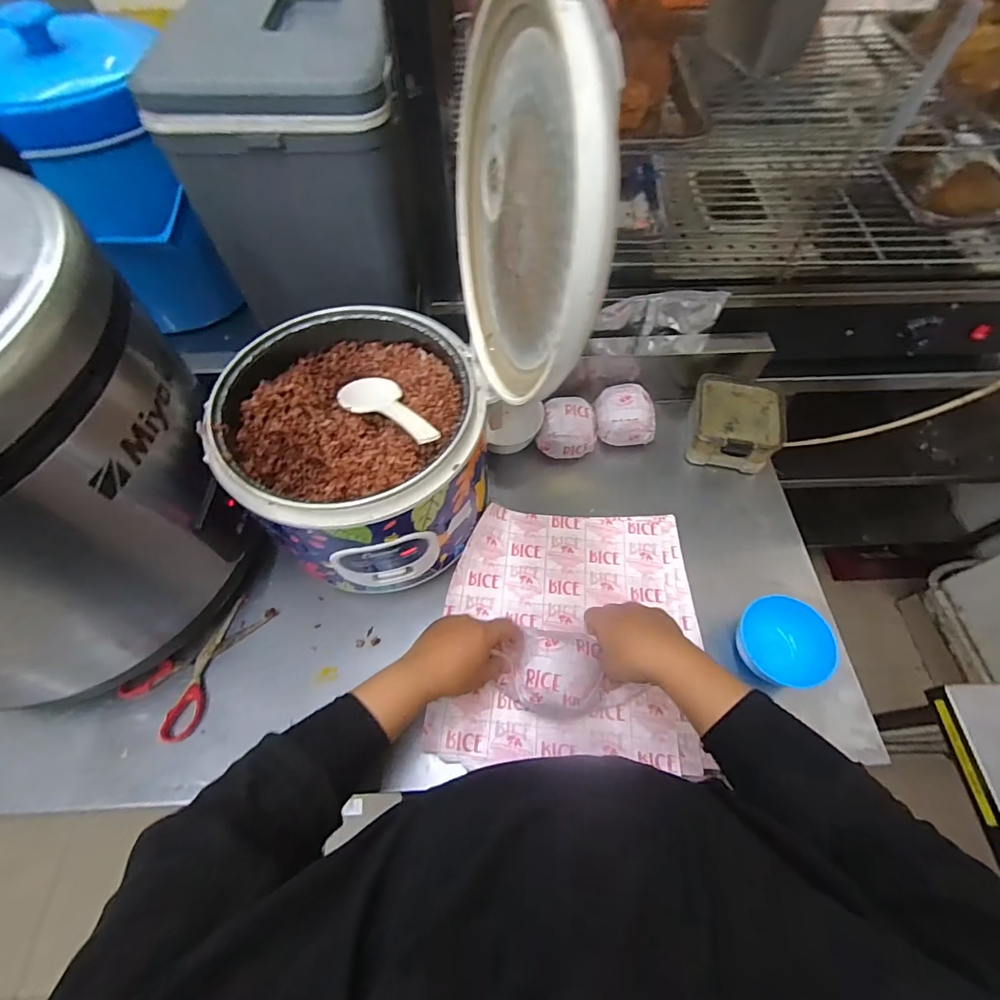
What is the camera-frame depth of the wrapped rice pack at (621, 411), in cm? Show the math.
Opposite edges: (625, 383), (625, 447)
True span across the line of sight: about 8.7 cm
Span in pixels = 447 - 383 = 64 px
Focal length: about 480 px
Distance from the camera = focal length * true span / span in pixels = 480 * 8.7 / 64 = 65.2 cm
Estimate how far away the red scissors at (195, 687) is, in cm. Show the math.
Opposite edges: (118, 696), (244, 601)
True span across the line of sight: about 17.1 cm
Span in pixels = sqrt((244 - 118)^2 + (696 - 601)^2) = 158 px
Distance from the camera = focal length * true span / span in pixels = 480 * 17.1 / 158 = 51.9 cm
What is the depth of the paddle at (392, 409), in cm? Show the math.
Opposite edges: (340, 388), (441, 435)
True span across the line of sight: about 11.1 cm
Span in pixels = sqrt((441 - 340)^2 + (435 - 388)^2) = 111 px
Distance from the camera = focal length * true span / span in pixels = 480 * 11.1 / 111 = 48.0 cm
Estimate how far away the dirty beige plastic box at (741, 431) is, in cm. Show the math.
Opposite edges: (689, 424), (786, 424)
True span across the line of sight: about 12.7 cm
Span in pixels = 786 - 689 = 97 px
Distance from the camera = focal length * true span / span in pixels = 480 * 12.7 / 97 = 62.8 cm
